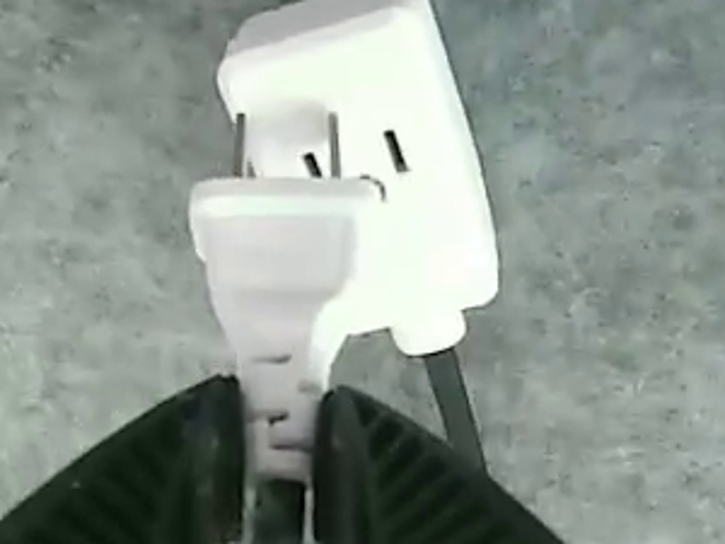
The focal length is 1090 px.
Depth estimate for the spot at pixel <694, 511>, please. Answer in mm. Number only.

195

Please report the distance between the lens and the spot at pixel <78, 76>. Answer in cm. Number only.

17.1

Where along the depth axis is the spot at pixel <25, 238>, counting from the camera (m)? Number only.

0.185

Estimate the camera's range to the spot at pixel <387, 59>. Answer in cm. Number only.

14.1

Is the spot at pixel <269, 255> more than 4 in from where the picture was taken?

Yes.

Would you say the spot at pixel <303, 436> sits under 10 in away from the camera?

Yes.

